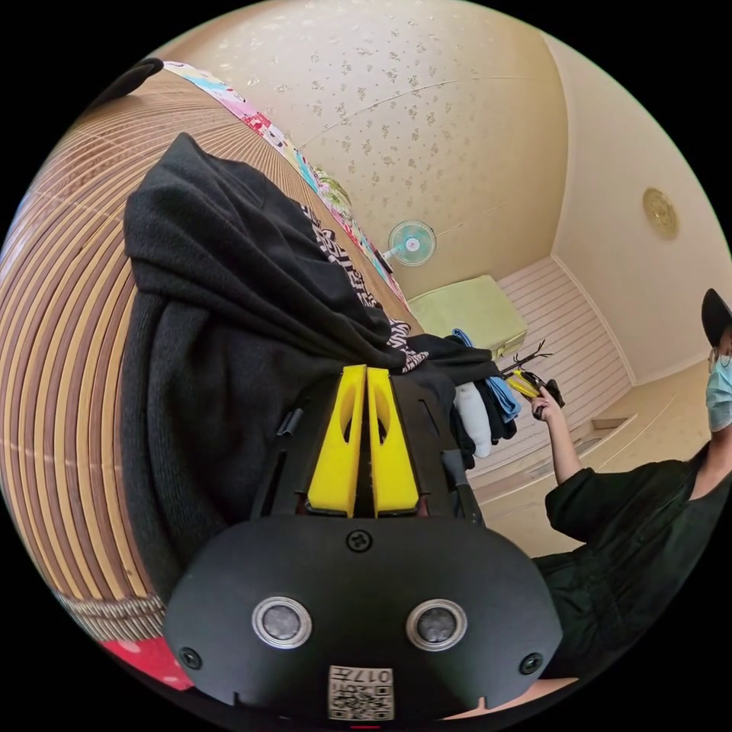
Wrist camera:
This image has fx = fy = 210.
[request] Q: distance between the spot at pixel (528, 257) and the spot at pixel (525, 418)?
a: 2.34 meters b: 0.67 meters c: 1.54 meters d: 1.02 meters
[reply] a: 2.34 meters
[request] The spot at pixel (438, 276): more than 1 meter from the lens or not?
a: Yes b: No
[reply] a: Yes
[request] Quick one: depth of the spot at pixel (528, 257)?
a: 4.91 meters b: 10.02 meters c: 2.40 meters
[reply] c: 2.40 meters
[request] Can you tell how far the spot at pixel (464, 321) is from the camera?
a: 1.19 meters b: 5.22 meters c: 2.50 meters d: 10.92 meters
[reply] c: 2.50 meters
[request] Measure how far the spot at pixel (441, 252) and the spot at pixel (464, 321) are from each other.
a: 0.88 meters b: 1.56 meters
[reply] a: 0.88 meters
[request] How far does the spot at pixel (438, 276) sit from the spot at pixel (499, 453)?
a: 5.02 meters b: 20.02 meters c: 2.51 meters d: 10.02 meters
[reply] c: 2.51 meters
[request] How far into the scene is the spot at pixel (441, 252), counting from the camera?
a: 1.15 meters b: 2.10 meters c: 0.63 meters
[reply] b: 2.10 meters
